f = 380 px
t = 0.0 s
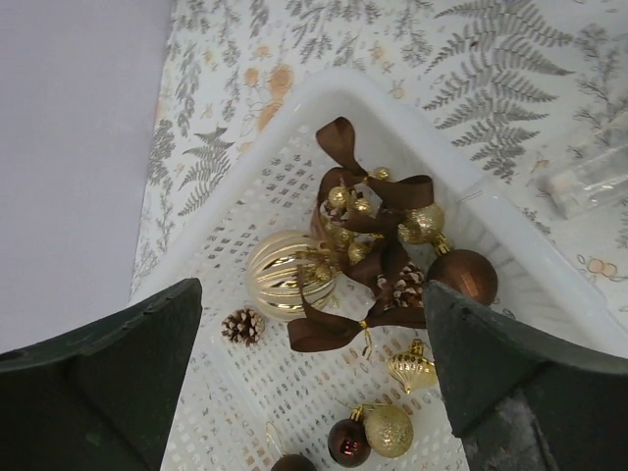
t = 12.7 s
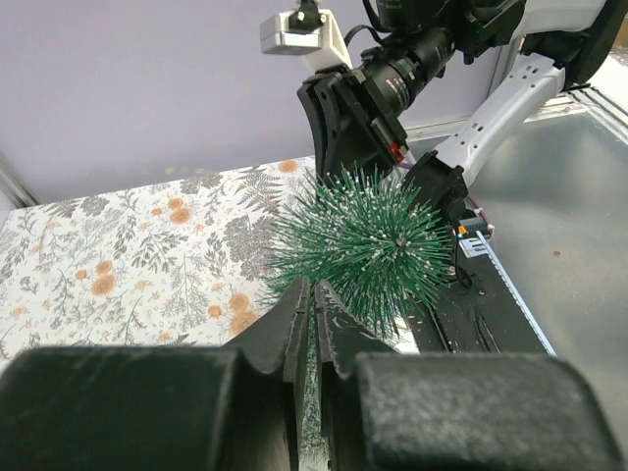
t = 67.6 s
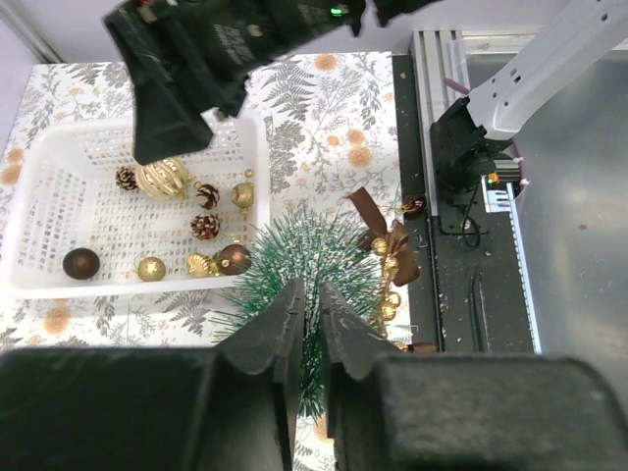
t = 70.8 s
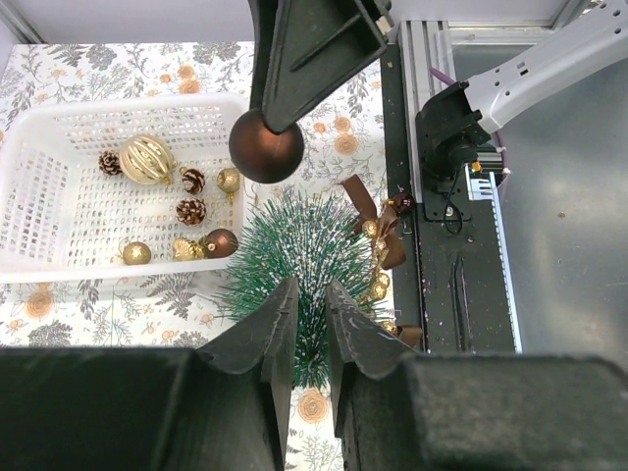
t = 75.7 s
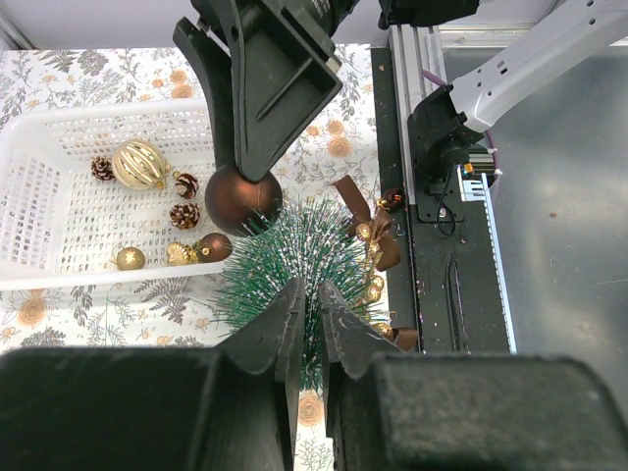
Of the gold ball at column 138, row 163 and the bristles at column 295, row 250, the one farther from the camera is the gold ball.
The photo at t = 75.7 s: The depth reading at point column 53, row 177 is 0.618m.
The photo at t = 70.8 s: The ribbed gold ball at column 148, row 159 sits 0.561m from the camera.
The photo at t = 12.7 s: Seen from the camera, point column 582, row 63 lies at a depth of 0.489m.
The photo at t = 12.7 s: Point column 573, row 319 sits 0.533m from the camera.
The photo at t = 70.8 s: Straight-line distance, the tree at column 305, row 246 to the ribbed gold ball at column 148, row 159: 0.450m.
